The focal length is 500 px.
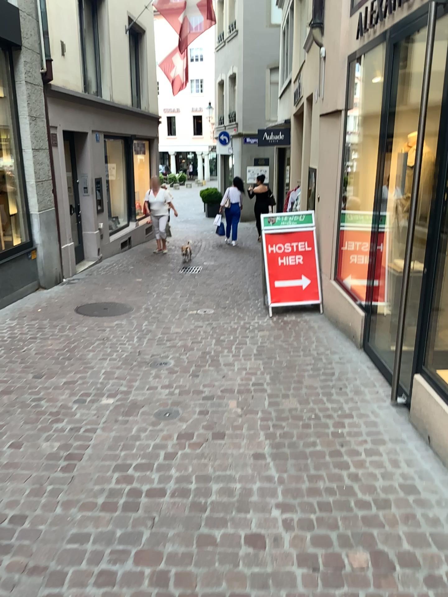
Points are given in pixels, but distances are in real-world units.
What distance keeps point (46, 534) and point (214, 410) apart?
1.39 m

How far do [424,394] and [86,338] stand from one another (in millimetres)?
3161

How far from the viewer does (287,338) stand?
15.5 feet

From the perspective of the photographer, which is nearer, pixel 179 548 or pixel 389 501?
pixel 179 548

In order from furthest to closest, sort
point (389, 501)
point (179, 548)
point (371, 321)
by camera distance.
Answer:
point (371, 321)
point (389, 501)
point (179, 548)

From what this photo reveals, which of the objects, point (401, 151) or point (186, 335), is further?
point (186, 335)

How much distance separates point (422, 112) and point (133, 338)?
3203mm

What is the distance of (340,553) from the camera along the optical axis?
82.1 inches

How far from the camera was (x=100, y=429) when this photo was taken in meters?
3.16

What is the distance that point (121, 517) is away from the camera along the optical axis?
2.33 meters

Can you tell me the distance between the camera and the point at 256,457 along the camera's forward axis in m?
2.80

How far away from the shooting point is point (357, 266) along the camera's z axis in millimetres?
4383

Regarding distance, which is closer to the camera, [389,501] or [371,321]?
[389,501]

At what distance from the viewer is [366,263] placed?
4.19m

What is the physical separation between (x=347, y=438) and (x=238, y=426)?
672 millimetres

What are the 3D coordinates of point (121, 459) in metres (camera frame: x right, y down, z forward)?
(-0.57, 0.95, 2.82)

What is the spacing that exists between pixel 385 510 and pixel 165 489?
107 cm

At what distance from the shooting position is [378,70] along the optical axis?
3.81m

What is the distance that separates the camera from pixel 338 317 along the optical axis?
4.95 metres

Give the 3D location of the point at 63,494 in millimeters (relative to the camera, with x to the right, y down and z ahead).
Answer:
(-805, 1019, 2508)

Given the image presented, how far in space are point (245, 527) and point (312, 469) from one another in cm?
58

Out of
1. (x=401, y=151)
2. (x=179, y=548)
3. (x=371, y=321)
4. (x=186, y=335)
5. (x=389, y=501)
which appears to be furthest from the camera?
(x=186, y=335)

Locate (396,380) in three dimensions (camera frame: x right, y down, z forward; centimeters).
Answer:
(116, 59, 334)
